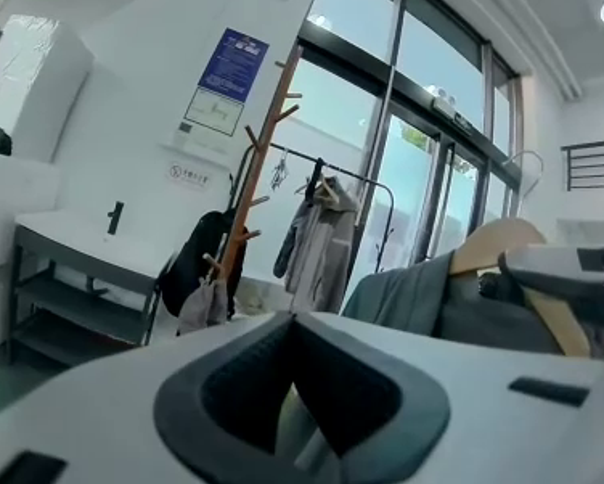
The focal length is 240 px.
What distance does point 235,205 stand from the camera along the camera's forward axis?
1.319m

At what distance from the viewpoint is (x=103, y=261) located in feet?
2.676

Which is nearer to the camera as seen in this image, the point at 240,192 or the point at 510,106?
the point at 240,192

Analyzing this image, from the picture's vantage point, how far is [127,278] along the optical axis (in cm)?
86.4

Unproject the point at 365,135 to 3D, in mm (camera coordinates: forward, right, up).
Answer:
(1941, 567, 914)

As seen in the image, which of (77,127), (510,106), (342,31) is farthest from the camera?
(510,106)

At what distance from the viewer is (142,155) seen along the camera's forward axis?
3.637 ft

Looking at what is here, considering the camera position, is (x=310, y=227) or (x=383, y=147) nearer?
(x=310, y=227)

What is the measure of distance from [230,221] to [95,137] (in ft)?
2.992

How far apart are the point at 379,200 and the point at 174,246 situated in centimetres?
165.6

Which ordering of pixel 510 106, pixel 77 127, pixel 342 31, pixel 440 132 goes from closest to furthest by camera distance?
pixel 77 127 < pixel 342 31 < pixel 440 132 < pixel 510 106

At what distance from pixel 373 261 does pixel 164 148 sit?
6.030 feet

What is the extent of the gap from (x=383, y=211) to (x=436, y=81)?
168.8 centimetres

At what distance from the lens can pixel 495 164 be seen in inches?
102.34

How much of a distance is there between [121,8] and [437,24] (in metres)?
3.417

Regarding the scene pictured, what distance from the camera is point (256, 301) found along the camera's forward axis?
195.2 centimetres

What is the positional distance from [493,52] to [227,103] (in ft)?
14.185

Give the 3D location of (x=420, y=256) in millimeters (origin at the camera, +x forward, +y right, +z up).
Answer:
(2292, 1162, -168)

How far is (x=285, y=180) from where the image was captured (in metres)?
1.710

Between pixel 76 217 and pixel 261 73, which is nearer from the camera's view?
pixel 76 217

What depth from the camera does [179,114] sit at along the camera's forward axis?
3.696 feet

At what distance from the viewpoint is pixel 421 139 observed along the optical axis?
2.150 meters

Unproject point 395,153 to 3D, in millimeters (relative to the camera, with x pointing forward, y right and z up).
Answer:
(2058, 883, 797)
